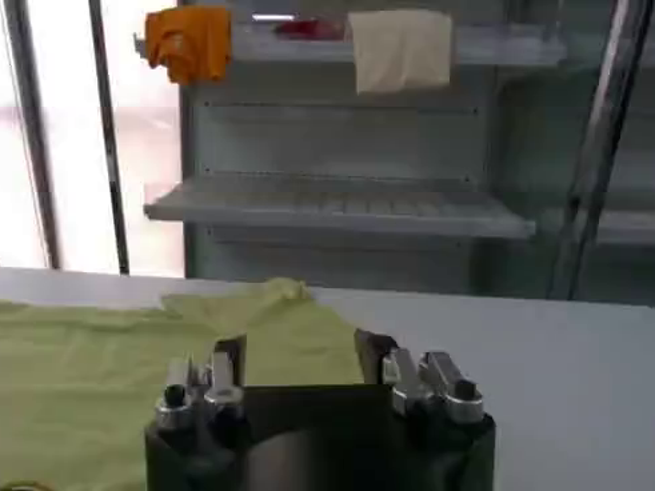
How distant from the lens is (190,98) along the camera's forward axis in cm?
129.5

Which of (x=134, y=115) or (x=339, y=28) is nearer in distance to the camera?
(x=339, y=28)

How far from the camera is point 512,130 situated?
3.897 feet

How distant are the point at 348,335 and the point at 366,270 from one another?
1013mm

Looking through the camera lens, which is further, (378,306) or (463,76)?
(463,76)

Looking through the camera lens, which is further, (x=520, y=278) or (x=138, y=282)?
(x=520, y=278)

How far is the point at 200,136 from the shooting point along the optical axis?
4.361ft

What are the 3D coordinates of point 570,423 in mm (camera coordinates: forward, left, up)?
(311, -166, -122)

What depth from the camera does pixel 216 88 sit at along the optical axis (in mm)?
1282

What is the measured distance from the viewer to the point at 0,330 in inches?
14.67

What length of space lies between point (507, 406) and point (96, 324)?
0.347 metres

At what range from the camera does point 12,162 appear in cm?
165.0

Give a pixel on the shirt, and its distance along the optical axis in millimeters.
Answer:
[63,380], 315 millimeters

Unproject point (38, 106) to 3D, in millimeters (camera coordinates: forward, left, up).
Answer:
(1559, 1074, 517)

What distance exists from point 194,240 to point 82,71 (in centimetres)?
74.9

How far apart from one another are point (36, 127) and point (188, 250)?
31.66 inches

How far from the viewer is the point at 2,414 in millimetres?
278

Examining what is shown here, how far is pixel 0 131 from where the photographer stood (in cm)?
161.4
